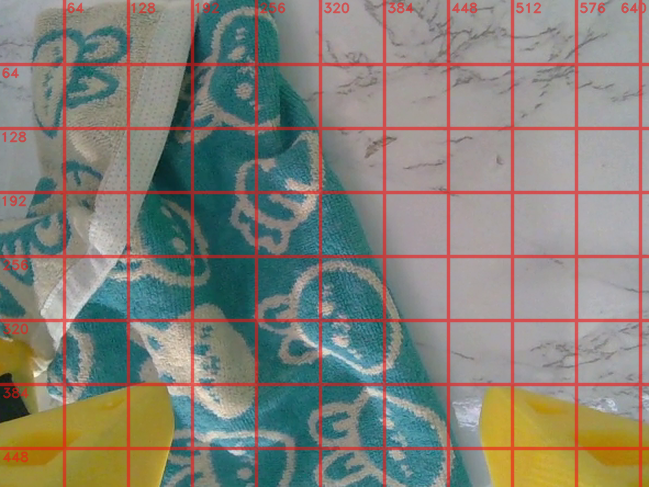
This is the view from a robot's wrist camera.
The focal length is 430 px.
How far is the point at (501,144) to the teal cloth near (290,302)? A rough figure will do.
around 4 inches

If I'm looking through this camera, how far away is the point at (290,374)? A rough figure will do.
around 8 inches

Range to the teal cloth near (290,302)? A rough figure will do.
around 7 inches

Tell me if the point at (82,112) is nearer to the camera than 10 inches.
yep

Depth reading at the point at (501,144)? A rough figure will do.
around 7 inches

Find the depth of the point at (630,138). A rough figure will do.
around 6 inches

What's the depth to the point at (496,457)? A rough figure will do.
around 3 inches

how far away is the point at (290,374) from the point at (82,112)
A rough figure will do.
around 6 inches

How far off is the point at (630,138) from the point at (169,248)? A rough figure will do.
around 7 inches

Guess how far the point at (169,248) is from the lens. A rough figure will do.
around 7 inches

